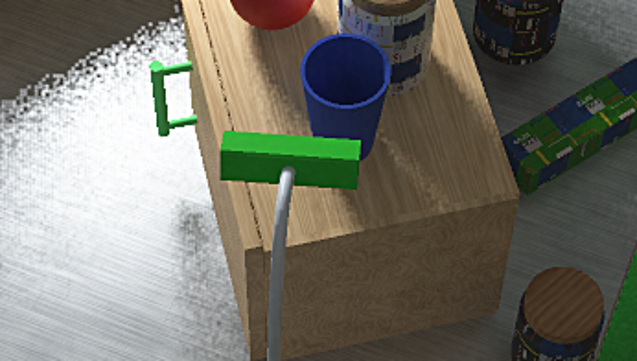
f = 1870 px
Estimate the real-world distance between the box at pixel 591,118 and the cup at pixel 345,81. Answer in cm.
32
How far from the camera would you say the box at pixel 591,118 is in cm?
166
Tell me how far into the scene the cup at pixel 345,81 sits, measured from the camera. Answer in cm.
144
